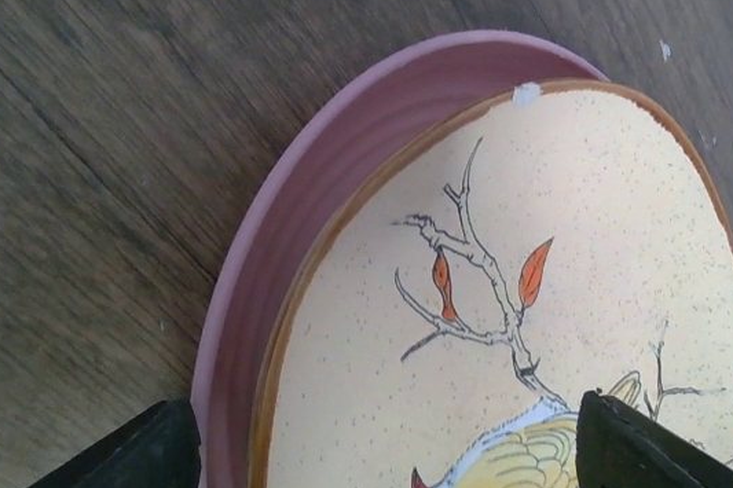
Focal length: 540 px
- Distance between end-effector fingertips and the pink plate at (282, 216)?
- 5.6 centimetres
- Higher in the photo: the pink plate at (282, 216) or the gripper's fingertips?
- the pink plate at (282, 216)
